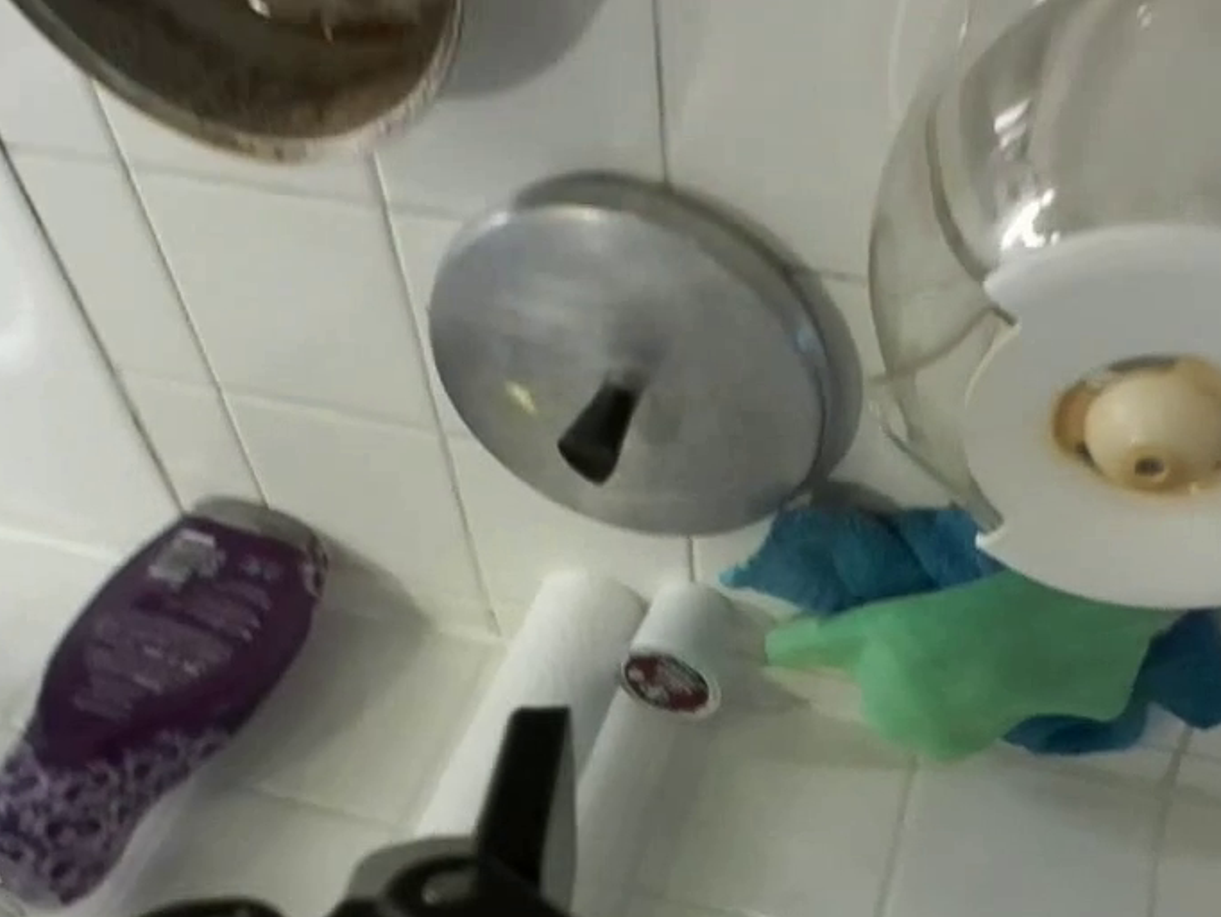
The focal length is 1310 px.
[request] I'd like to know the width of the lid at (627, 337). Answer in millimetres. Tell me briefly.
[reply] About 151 mm across.
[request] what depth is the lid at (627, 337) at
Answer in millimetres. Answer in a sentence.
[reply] It's roughly 467 mm from the lens.
